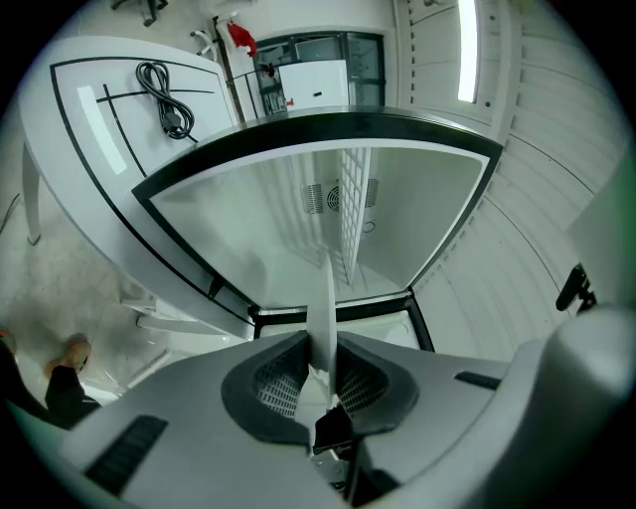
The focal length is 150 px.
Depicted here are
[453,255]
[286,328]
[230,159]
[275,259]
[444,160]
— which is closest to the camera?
[230,159]

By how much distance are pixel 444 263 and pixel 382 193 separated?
8.145ft

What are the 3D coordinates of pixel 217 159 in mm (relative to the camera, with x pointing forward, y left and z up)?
(106, 88, 87)

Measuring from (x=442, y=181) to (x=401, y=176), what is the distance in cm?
11.9

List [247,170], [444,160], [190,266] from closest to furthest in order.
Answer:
[444,160]
[190,266]
[247,170]

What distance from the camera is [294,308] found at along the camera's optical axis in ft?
1.31

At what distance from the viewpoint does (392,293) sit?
393mm

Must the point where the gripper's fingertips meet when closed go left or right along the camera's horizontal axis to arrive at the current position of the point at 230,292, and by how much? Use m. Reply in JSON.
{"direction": "left", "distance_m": 0.224}

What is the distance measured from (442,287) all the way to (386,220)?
8.508ft

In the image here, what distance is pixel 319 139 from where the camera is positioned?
104mm

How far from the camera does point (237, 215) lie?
312 mm

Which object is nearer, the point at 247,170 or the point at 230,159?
the point at 230,159

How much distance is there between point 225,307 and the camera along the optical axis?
322 mm

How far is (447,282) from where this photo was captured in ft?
6.37

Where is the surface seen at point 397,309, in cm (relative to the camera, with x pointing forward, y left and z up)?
(35.8, -21.5, -14.0)

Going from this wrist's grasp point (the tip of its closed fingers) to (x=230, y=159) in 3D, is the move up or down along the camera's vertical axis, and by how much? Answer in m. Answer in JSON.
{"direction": "up", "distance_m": 0.139}

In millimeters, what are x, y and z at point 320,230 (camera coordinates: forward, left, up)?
(466, -12, 83)

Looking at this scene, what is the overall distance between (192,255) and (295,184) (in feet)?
0.87

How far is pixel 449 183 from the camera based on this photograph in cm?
17.4

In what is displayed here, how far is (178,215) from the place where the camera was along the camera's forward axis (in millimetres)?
162

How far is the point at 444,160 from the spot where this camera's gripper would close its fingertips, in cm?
27.7

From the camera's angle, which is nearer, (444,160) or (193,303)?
(444,160)

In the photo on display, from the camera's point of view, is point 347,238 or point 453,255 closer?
point 347,238

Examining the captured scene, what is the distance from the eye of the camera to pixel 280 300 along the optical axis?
41.2 cm

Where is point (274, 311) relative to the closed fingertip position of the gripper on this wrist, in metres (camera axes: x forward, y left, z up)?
(0.286, 0.123, -0.099)

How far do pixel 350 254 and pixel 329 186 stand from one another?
6.83 inches

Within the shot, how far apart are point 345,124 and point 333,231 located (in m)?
0.37
